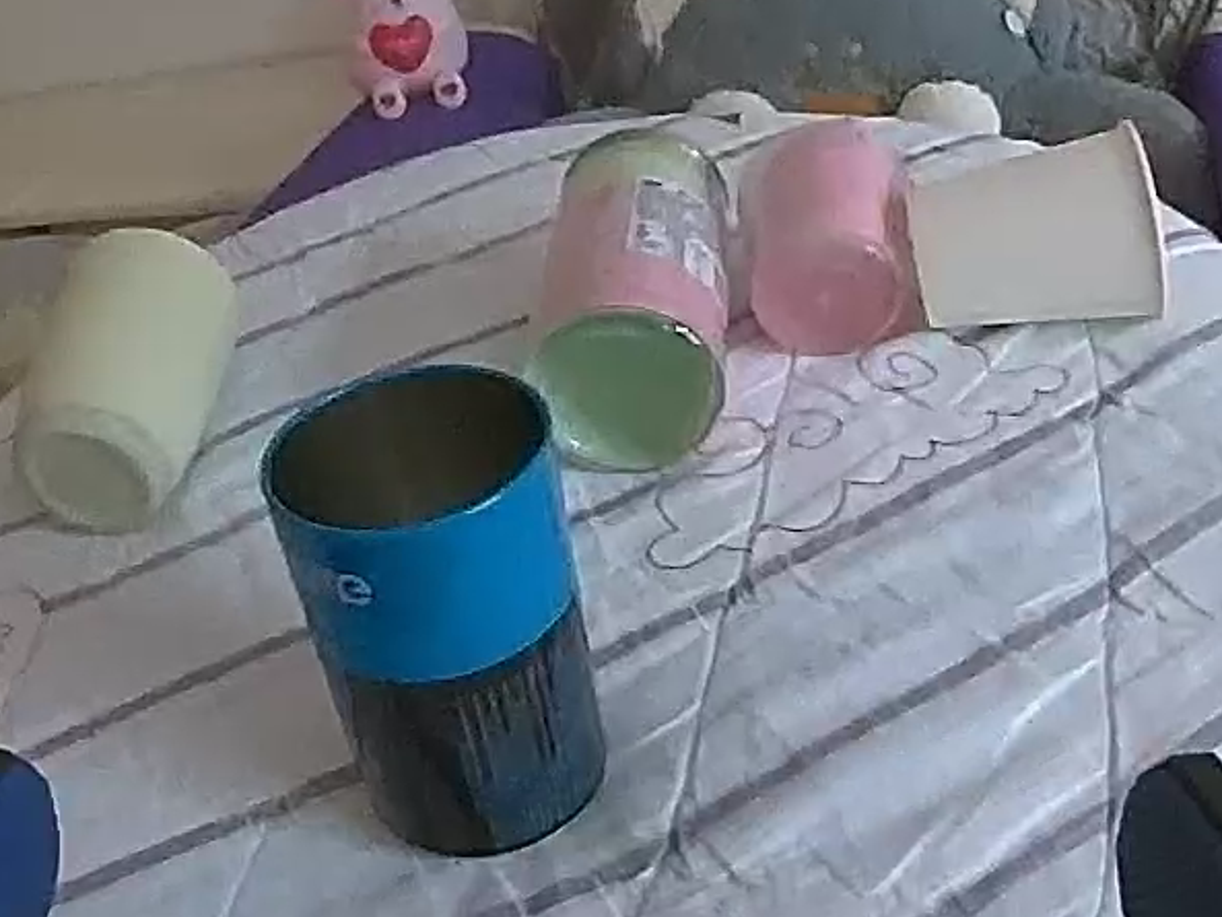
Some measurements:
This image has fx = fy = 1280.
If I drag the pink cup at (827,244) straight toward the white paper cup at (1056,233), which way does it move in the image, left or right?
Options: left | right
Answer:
right
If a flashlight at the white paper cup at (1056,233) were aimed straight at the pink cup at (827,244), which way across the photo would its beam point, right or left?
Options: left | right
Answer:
left
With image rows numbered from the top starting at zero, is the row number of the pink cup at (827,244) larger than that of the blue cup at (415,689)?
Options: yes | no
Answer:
no
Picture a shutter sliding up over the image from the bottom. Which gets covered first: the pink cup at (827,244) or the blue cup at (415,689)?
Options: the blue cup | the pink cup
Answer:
the blue cup
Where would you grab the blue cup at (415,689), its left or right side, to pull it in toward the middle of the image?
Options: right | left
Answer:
right
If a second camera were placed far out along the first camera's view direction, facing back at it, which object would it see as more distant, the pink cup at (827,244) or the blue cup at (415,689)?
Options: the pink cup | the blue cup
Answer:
the blue cup
